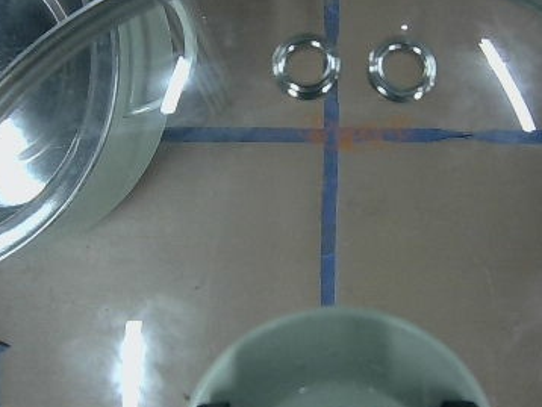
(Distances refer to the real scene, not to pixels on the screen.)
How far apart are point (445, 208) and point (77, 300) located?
26.8cm

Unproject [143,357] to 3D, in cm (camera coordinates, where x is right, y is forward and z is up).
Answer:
(-9.2, 50.9, -11.1)

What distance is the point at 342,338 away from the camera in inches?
5.82

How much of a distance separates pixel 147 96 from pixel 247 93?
92 millimetres

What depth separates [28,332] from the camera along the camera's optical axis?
514 mm

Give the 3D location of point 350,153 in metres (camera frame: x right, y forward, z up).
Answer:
(0.054, 0.475, 0.034)

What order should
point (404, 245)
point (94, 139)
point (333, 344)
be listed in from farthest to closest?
point (404, 245), point (94, 139), point (333, 344)

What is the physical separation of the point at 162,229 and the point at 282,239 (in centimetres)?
8.4

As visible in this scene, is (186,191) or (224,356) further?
(186,191)

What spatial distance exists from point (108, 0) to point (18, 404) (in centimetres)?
41.7

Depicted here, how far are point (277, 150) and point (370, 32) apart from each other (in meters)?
0.105

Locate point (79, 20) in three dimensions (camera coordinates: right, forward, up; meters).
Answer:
(-0.051, 0.186, 0.049)

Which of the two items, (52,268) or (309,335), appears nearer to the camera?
(309,335)

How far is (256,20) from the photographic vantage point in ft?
1.455

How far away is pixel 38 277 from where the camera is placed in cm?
50.7

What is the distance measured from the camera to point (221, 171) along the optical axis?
0.484 meters

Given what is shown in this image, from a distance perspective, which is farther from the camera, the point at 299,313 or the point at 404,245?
the point at 404,245

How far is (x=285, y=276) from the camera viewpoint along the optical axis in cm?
49.1

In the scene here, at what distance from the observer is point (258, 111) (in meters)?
0.473

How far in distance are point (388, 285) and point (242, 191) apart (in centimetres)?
12.0

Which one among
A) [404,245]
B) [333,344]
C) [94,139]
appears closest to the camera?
[333,344]

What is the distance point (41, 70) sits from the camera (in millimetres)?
188

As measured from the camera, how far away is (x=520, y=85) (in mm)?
447
